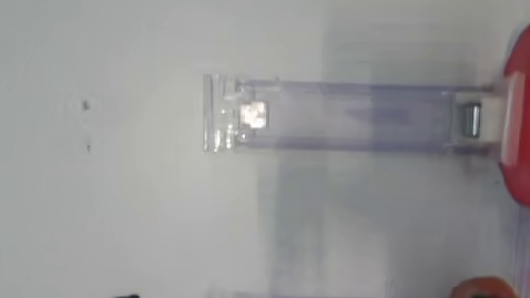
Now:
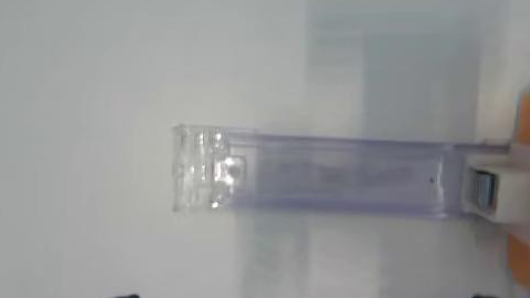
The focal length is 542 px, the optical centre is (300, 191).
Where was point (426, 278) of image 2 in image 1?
out of view
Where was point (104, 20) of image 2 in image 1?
out of view
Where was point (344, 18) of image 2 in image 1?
out of view
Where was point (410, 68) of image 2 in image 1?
out of view
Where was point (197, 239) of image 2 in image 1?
out of view
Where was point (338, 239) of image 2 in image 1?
out of view
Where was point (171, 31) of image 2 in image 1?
out of view
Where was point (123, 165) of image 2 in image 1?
out of view
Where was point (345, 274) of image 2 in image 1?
out of view
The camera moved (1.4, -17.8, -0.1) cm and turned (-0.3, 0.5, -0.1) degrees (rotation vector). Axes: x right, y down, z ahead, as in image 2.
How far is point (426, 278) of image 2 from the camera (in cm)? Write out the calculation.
Same point in image 1: out of view, so can't triangulate
Depth by eye ≈ 26.8 cm
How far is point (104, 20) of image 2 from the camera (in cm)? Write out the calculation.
Same point in image 1: out of view, so can't triangulate
Depth by eye ≈ 24.7 cm
